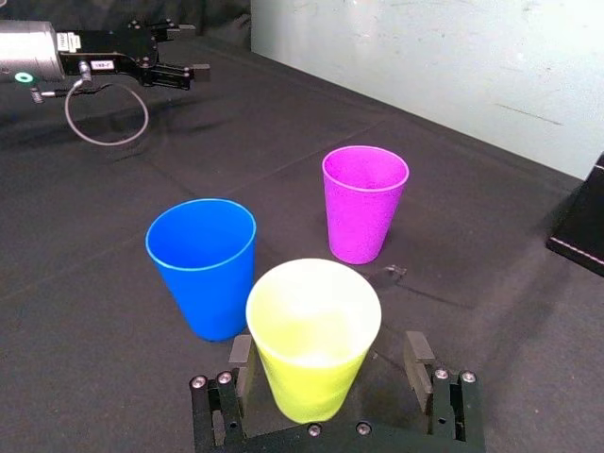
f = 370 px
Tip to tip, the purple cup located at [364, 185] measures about 0.095 m.
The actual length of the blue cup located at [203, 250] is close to 0.092 m.
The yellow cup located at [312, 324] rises 0.084 m from the work surface.
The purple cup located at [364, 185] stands 0.081 m high.
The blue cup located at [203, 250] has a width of 0.053 m.
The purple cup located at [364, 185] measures 0.054 m across.
